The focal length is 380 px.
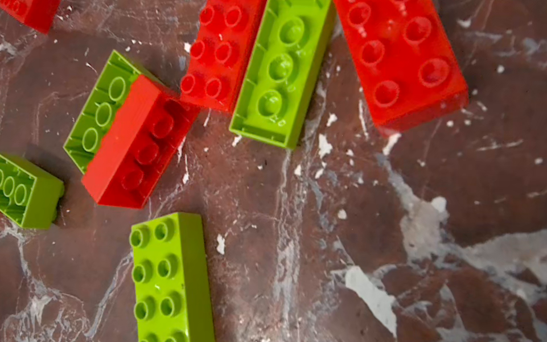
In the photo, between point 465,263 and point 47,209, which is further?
point 47,209

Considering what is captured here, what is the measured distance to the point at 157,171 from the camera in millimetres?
211

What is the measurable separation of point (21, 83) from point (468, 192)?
32.1 cm

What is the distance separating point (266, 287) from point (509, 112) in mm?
115

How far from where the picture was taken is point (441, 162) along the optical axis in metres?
0.150

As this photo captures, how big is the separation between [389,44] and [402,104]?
0.074 feet

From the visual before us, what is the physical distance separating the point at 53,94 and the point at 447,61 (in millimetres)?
263

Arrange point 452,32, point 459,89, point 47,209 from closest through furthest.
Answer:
1. point 459,89
2. point 452,32
3. point 47,209

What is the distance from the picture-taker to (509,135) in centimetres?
14.2

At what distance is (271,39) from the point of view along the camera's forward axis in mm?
184

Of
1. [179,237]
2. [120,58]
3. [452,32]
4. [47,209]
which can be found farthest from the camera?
[47,209]

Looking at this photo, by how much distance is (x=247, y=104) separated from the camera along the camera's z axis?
0.597 ft

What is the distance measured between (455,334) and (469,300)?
0.012 m

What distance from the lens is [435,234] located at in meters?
0.148

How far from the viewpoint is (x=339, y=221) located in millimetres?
164

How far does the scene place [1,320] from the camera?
0.262 meters

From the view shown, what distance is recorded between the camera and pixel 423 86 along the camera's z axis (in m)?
0.138

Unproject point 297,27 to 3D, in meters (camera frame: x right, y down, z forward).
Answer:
(0.010, -0.062, 0.178)

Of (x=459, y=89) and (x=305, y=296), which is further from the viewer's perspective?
(x=305, y=296)

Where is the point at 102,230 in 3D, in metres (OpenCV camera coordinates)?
(-0.106, 0.035, 0.228)

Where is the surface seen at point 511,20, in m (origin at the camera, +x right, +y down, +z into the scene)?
(0.086, -0.051, 0.148)

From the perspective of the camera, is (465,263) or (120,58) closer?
(465,263)

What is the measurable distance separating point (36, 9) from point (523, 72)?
0.307m
